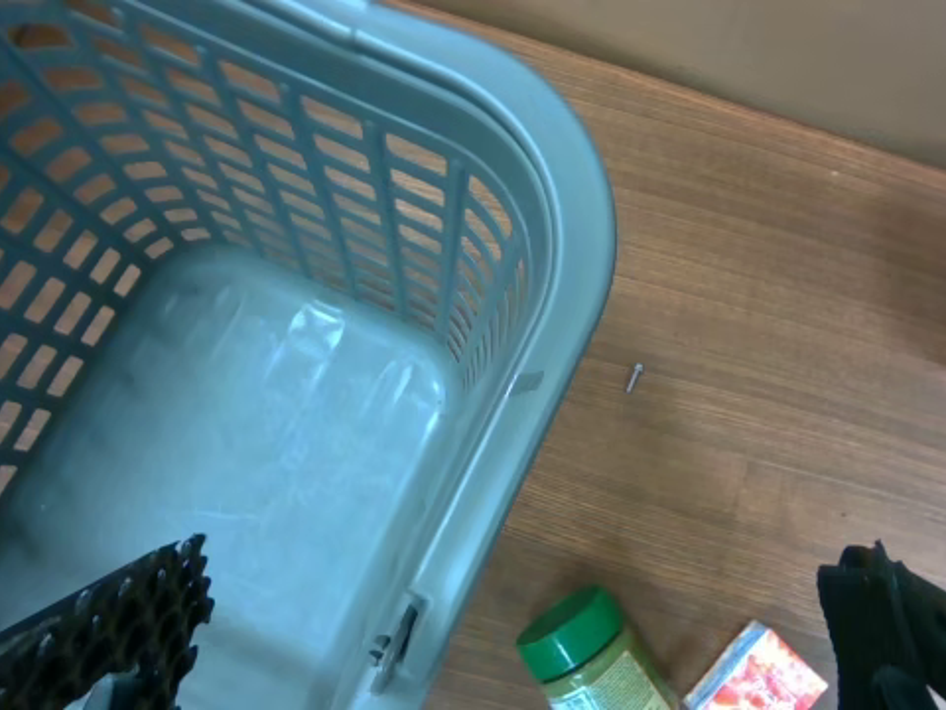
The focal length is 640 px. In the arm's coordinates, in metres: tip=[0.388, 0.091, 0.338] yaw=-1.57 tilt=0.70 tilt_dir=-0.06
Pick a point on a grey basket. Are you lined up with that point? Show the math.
Grey basket: pixel (178, 166)
Spot straight below the gripper: (494, 556)
Error right in the picture ≈ -0.172 m
Error up in the picture ≈ 0.192 m
Picture right, in the arm's axes = (cos(yaw), sin(yaw)) = (cos(-1.57), sin(-1.57)) = (0.001, -1.000)
Picture up, in the arm's axes = (-sin(yaw), cos(yaw)) = (1.000, 0.001)
Move = error right * picture right + error up * picture up = -0.172 * (0.001, -1.000) + 0.192 * (1.000, 0.001) = (0.192, 0.172) m
Target = tip + move = (0.388, 0.091) + (0.192, 0.172) = (0.580, 0.263) m
Length of the move = sqrt(0.192^2 + 0.172^2) = 0.258 m
Lined up (within 0.02 m)? 0.258 >= 0.02, so no
